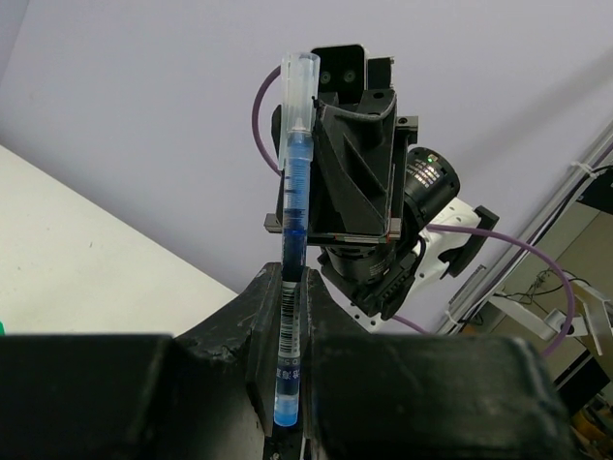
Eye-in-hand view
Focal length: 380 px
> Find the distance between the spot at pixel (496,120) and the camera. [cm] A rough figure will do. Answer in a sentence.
It's 66 centimeters away.
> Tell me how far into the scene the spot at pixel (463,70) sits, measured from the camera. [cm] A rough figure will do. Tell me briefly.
65 centimeters, roughly.
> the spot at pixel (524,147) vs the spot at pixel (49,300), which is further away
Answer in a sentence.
I think the spot at pixel (524,147).
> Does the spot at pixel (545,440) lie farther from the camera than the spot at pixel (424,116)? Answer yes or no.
No
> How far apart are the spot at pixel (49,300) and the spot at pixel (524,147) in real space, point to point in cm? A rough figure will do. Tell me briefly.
Close to 77 centimeters.
